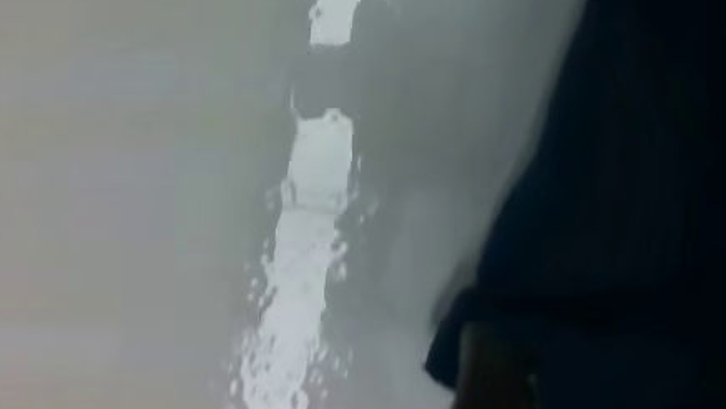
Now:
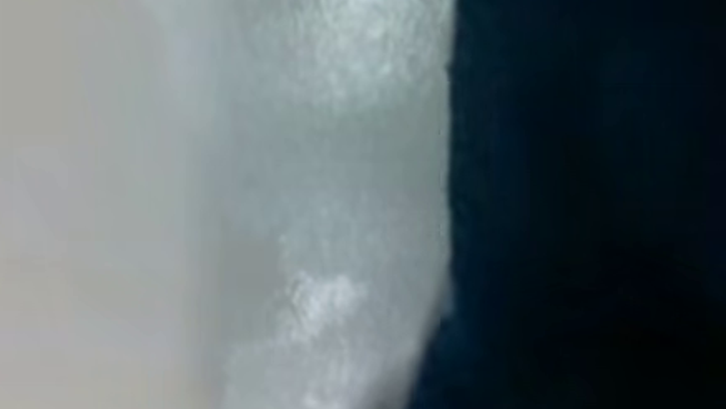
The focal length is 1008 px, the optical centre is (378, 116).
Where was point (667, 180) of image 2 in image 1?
[705, 112]
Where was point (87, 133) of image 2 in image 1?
[299, 53]
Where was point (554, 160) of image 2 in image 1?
[628, 93]
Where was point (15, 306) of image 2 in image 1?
[230, 176]
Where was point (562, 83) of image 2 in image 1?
[638, 40]
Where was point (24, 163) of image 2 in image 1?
[252, 71]
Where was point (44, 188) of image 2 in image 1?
[263, 90]
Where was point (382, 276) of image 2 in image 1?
[495, 173]
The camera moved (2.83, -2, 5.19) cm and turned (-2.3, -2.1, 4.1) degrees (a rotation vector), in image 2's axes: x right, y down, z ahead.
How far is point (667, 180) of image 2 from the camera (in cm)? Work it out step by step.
Match in image 1: (705, 112)
Lens distortion: small
With the camera's turn undone = (705, 112) rotated by (2.3, 2.1, -4.1) degrees = (744, 46)
Shift in y = 46 - 180 = -134 px
Pixels from centre = 46 - 116 = -70 px
Depth = (focal length * move down - pixels from centre * move ahead) / shift = (1008 * (-2) - (-70) * 5.19) / (-134) = (-2016 - (-363.3)) / (-134) = -1652.7 / (-134) = 12.3 cm
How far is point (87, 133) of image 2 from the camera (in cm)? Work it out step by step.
Match in image 1: (299, 53)
Lens distortion: small
With the camera's turn undone = (299, 53) rotated by (2.3, 2.1, -4.1) degrees = (330, 17)
Shift in x = 330 - 87 = 243 px
Pixels from centre = 330 - 378 = -48 px
Depth = (focal length * move right - pixels from centre * move ahead) / shift = (1008 * 2.83 - (-48) * 5.19) / 243 = (2852.64 - (-249.12)) / 243 = 3101.76 / 243 = 12.8 cm
